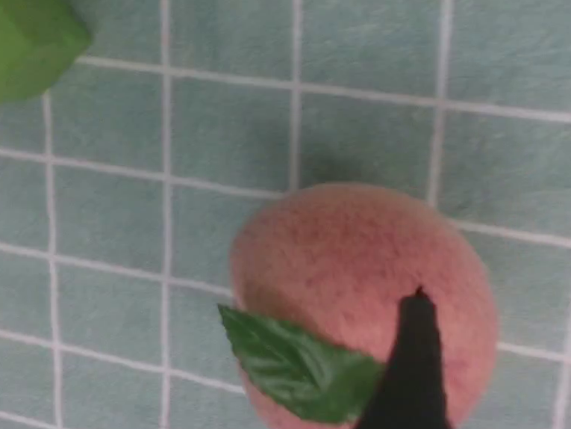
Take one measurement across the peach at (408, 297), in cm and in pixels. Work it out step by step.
Actual size ≈ 7.7 cm
Edges: (257, 214), (495, 345)
Apparent size = √((495 - 257)² + (345 - 214)²) = 272 px
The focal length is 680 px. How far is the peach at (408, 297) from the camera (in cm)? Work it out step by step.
Distance = focal length · actual size / apparent size = 680 · 7.7 / 272 = 19.2 cm
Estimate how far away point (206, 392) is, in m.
0.26
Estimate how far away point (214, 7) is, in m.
0.23
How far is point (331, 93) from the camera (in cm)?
22.4
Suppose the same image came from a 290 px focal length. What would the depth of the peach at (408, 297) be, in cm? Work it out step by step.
Distance = focal length · actual size / apparent size = 290 · 7.7 / 272 = 8.2 cm
